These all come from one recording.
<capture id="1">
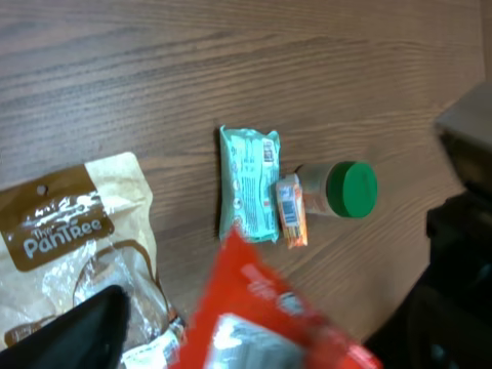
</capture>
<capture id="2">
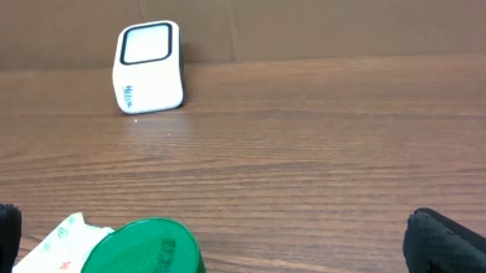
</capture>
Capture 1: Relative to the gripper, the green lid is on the right.
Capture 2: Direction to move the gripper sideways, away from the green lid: right.
